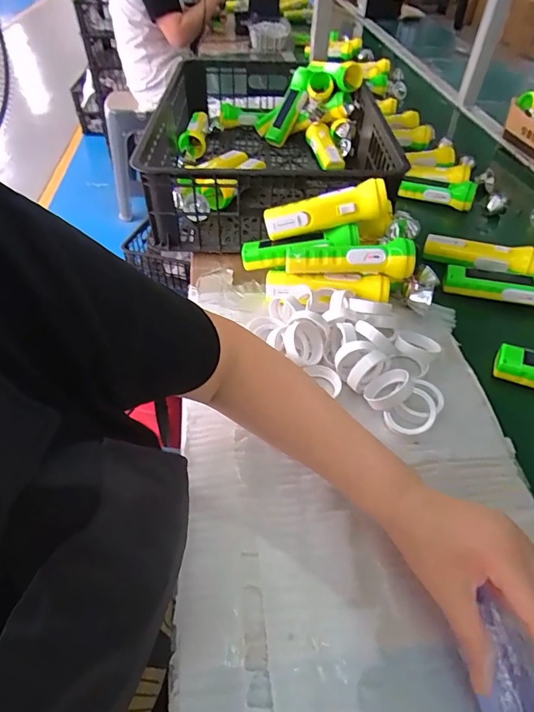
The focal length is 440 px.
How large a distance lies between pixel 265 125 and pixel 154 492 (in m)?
0.800

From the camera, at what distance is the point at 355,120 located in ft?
2.559

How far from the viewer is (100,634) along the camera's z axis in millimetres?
218

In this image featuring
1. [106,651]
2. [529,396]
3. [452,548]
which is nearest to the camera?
[106,651]

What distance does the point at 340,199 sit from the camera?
0.551 metres

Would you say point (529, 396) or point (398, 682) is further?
point (529, 396)

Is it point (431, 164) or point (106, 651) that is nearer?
point (106, 651)

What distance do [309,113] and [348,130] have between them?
3.19 inches

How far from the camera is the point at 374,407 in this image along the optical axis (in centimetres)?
47.6

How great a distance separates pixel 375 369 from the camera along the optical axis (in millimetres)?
494

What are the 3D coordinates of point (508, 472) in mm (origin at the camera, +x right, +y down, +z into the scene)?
(239, 115, 431)

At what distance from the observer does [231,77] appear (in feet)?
2.663

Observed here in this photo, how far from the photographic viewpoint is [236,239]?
67.1 cm

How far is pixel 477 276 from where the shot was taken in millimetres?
624

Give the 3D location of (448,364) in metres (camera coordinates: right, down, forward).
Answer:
(0.220, 0.010, 0.528)

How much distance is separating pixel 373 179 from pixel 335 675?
508 mm

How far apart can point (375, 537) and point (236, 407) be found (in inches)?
6.68

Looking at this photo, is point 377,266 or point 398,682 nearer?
point 398,682

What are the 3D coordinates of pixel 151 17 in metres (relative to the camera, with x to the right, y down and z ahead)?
(-0.276, -0.811, 1.044)

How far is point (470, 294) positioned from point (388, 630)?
45.5cm

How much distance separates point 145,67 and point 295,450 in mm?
1214

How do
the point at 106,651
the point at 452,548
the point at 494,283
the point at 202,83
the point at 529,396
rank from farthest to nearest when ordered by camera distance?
the point at 202,83, the point at 494,283, the point at 529,396, the point at 452,548, the point at 106,651

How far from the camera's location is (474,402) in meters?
0.496
